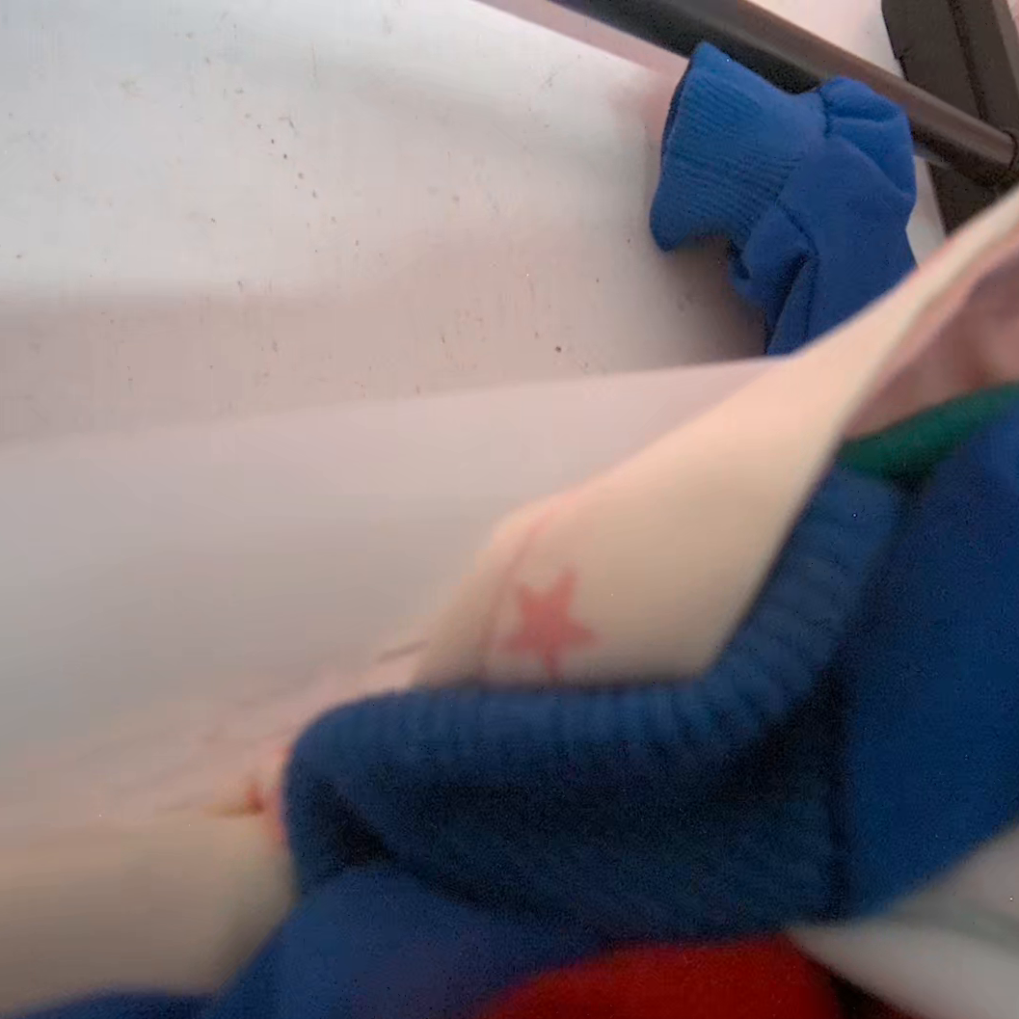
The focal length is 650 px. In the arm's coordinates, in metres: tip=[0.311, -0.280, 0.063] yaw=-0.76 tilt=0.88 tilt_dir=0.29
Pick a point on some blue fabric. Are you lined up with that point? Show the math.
Blue fabric: pixel (786, 174)
Spot straight below the gripper: (460, 879)
Offset right in the image: about 0.074 m
Offset up in the image: about 0.174 m
Image right, in the arm's axes = (cos(yaw), sin(yaw)) = (cos(-0.76), sin(-0.76)) = (0.725, -0.689)
Image up, in the arm's axes = (-sin(yaw), cos(yaw)) = (0.689, 0.725)
Move = offset right * image right + offset up * image up = 0.074 * (0.725, -0.689) + 0.174 * (0.689, 0.725) = (0.174, 0.075) m
New position = tip + move = (0.311, -0.280) + (0.174, 0.075) = (0.485, -0.205) m
Length of the move = sqrt(0.174^2 + 0.075^2) = 0.189 m
Lined up (within 0.02 m)? 0.189 >= 0.02, so no
